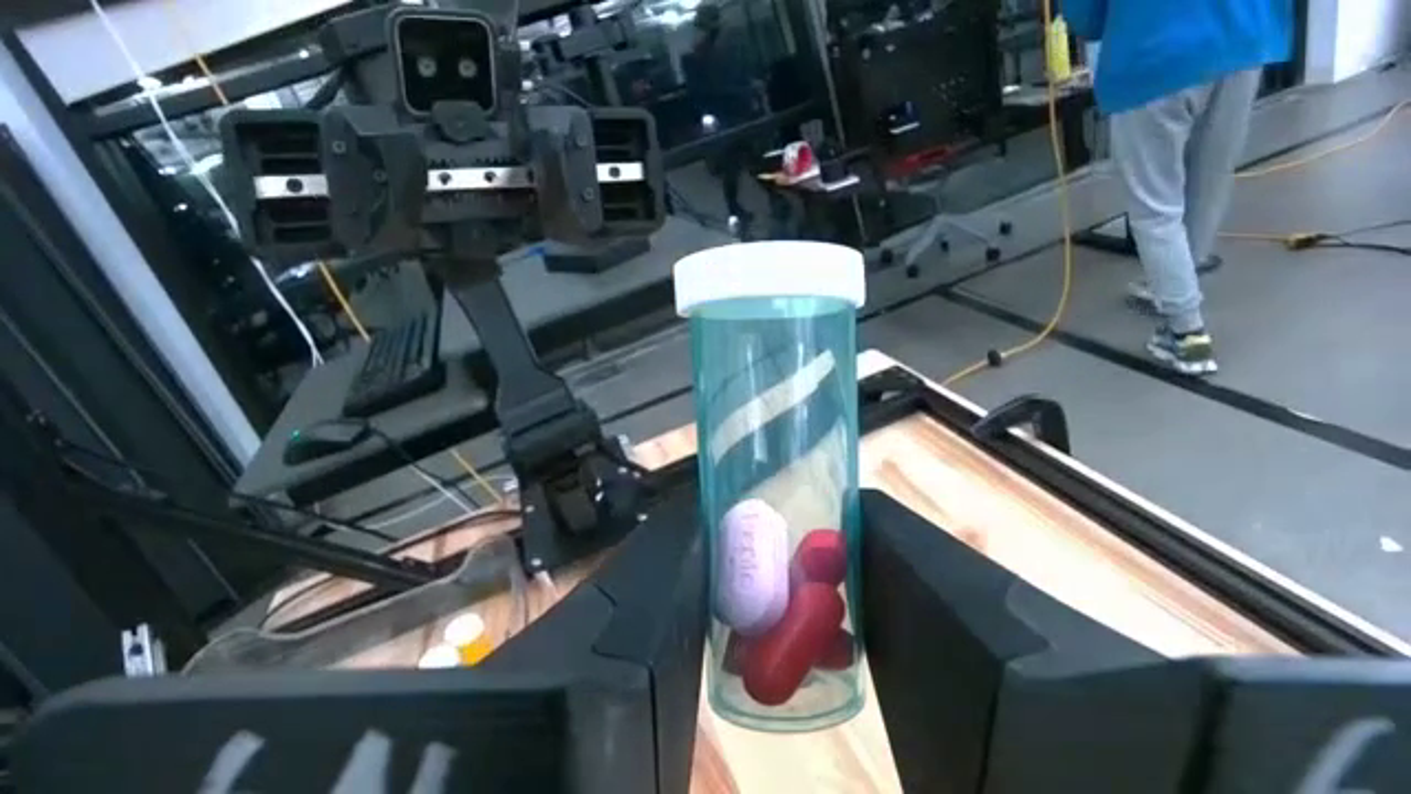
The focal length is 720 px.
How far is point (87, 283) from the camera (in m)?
2.68
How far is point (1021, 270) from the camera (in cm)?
338.1
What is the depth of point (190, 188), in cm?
318.8
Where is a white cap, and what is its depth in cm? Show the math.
Position in the image: (785, 267)
Edge pixels: (674, 280), (864, 270)
Apparent size = sqrt((864 - 674)^2 + (280 - 270)^2) = 190 px
True size ≈ 2.4 cm
Depth = focal length * true size / apparent size = 720 * 2.4 / 190 = 9.1 cm
